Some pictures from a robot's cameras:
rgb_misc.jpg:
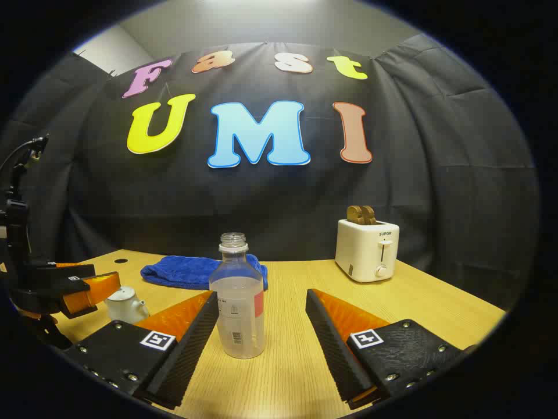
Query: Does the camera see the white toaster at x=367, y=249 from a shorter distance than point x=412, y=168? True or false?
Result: true
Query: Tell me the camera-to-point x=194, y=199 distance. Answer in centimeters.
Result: 65.1 centimetres
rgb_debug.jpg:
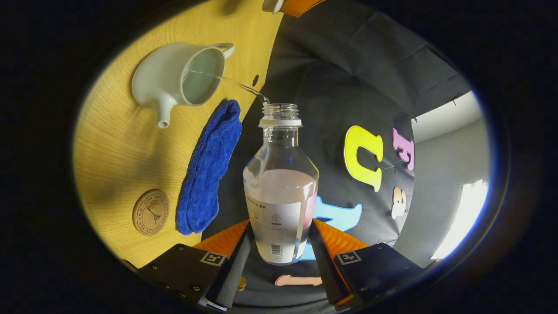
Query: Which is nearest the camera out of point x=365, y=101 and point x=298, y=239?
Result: point x=298, y=239
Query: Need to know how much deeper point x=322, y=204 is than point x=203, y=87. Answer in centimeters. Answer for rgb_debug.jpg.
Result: 42.4 centimetres
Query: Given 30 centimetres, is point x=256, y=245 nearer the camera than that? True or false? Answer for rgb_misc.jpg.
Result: false
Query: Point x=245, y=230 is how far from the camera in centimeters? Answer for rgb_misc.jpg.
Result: 65.9 centimetres
